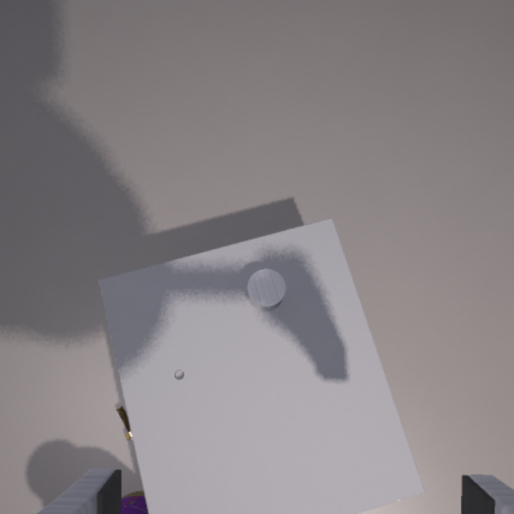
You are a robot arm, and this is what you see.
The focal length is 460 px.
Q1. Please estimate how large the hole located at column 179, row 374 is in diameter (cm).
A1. 0.5 centimetres

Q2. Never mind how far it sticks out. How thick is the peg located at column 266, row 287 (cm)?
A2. 1.9 centimetres

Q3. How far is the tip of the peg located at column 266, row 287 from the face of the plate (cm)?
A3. 1.5 centimetres

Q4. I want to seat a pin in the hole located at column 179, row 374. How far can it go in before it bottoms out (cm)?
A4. 0.4 centimetres

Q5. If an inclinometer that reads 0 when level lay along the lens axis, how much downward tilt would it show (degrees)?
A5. 73°

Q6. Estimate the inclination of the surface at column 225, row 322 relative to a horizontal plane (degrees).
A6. 0°

